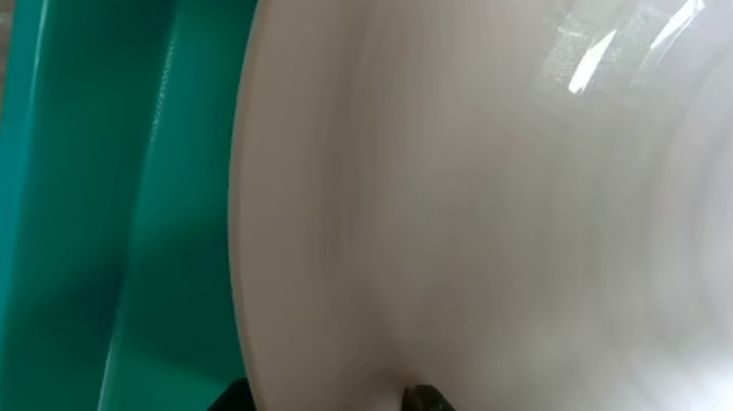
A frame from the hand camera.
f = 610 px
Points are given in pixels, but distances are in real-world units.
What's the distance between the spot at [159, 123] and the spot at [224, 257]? 2.4 cm
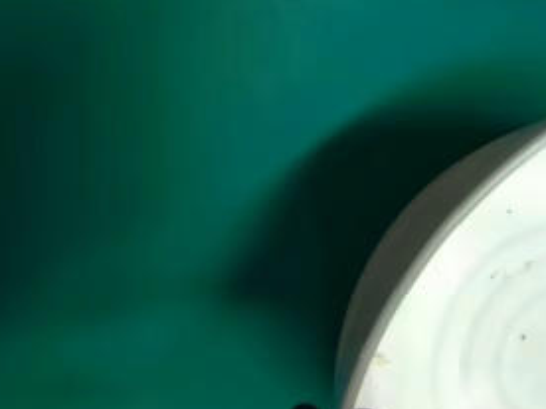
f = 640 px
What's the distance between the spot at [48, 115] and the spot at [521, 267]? 9.0 cm
